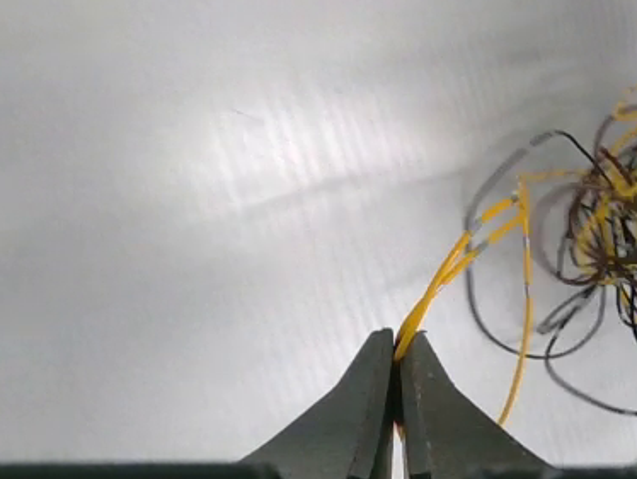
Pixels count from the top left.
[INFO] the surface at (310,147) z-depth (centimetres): 26
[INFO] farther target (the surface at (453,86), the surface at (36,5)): surface at (453,86)
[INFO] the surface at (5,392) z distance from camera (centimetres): 24
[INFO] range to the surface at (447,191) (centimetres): 28
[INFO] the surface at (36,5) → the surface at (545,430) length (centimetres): 27
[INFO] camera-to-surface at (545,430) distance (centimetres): 30
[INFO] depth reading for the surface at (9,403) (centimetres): 24
